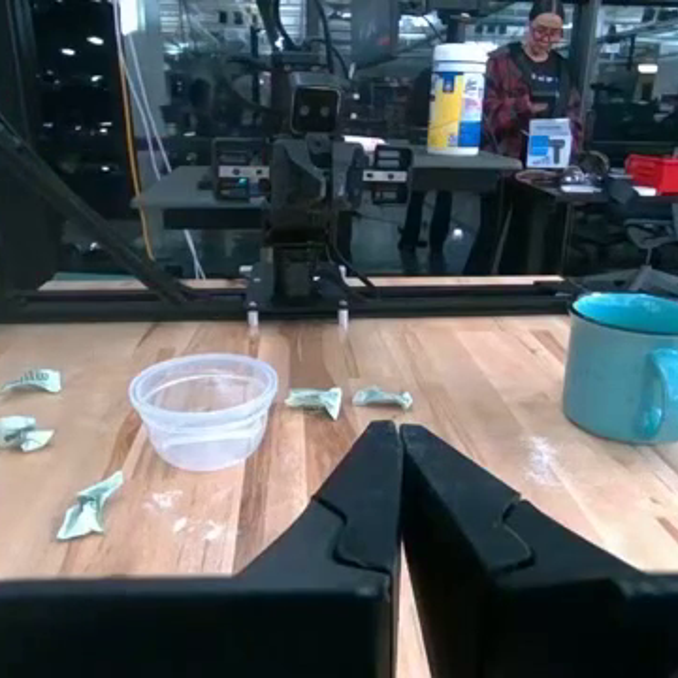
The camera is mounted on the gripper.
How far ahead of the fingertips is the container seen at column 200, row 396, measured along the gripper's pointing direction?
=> Roughly 0.358 m ahead of the tips.
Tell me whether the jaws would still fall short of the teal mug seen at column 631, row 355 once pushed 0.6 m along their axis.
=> nope
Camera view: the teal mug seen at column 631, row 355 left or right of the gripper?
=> Confirmed: right.
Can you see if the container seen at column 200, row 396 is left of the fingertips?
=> yep
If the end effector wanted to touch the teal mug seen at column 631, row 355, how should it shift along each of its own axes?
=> The hand-frame displacement from the fingertips to the teal mug seen at column 631, row 355 is 0.200 m to the right, 0.111 m down and 0.320 m forward.
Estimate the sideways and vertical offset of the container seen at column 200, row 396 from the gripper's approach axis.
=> You'd move 0.128 m to the left and 0.163 m down.
